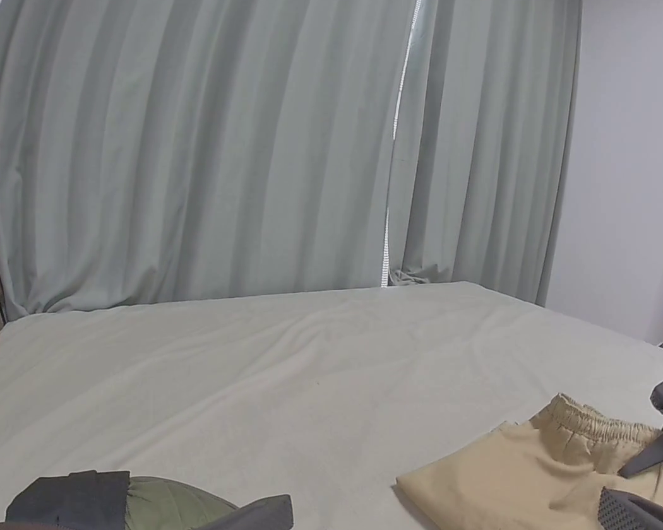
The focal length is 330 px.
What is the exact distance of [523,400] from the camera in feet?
1.572

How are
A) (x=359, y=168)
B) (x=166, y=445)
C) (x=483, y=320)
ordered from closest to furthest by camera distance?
(x=166, y=445) → (x=483, y=320) → (x=359, y=168)

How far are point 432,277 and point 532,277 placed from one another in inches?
33.11

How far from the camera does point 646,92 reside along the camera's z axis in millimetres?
1366

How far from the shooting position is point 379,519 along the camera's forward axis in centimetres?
27.3

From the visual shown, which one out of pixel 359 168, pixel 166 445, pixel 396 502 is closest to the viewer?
pixel 396 502

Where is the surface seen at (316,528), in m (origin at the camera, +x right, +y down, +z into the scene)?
(-0.033, 0.257, 0.269)

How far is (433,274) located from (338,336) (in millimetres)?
938

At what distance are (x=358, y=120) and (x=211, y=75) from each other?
1.845ft

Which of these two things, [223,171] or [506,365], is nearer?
[506,365]

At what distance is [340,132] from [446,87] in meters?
0.555

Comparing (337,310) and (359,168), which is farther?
(359,168)

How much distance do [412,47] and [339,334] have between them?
1282 mm

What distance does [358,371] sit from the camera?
61.9 centimetres

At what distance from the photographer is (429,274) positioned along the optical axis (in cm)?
159.1

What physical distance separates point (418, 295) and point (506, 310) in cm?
36.4

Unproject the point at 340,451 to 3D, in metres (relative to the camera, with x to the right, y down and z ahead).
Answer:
(0.000, 0.238, 0.387)

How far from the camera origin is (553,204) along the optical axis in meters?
1.852

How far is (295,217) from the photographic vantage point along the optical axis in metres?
1.284

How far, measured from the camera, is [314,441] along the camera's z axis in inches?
16.14

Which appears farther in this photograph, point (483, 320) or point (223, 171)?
point (223, 171)

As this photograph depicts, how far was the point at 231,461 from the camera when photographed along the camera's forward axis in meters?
0.371

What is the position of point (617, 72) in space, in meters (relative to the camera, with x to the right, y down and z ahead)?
(1.710, -1.417, 1.516)
